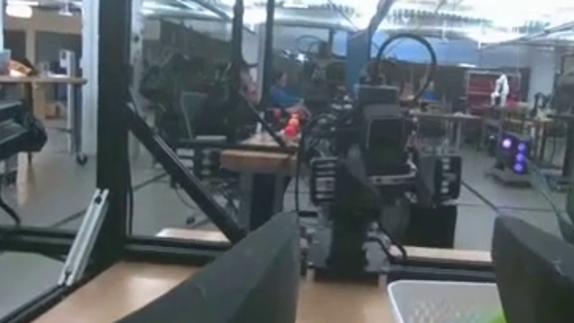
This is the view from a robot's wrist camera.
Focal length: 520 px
> Which has the larger depth value, the point at column 443, row 3 or the point at column 365, row 116? Format: JSON
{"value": "point at column 443, row 3"}
> Which has the larger depth value, the point at column 62, row 117 or the point at column 179, row 78? Format: JSON
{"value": "point at column 62, row 117"}
> Which has the larger depth value, the point at column 76, row 2 or the point at column 371, row 284? Format: JSON
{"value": "point at column 76, row 2"}
> does the point at column 522, row 89 exceed 6 m in distance from the camera
Format: JSON
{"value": false}
> Give the 3D distance separating the point at column 76, row 2 and the point at column 62, row 117. (in metres) Format: JSON
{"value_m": 1.07}
> Not the pixel distance, the real one: how far is the point at column 443, row 3 from the point at column 365, row 116 in metres? Format: JSON
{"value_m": 4.57}
